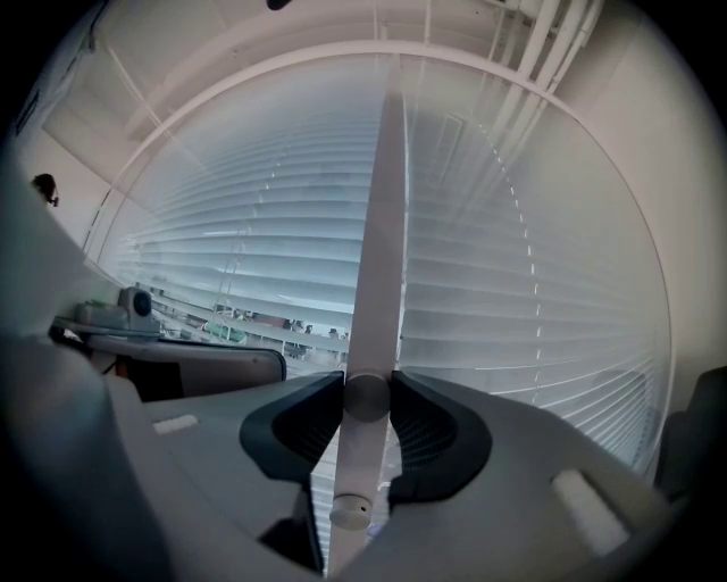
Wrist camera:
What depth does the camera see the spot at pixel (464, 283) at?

16.0 cm

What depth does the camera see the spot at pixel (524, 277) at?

17.0 cm

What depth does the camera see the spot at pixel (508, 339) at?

14.8 cm

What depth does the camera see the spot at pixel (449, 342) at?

14.8 cm

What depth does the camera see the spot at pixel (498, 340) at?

14.8 cm

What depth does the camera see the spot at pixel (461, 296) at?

15.7 cm

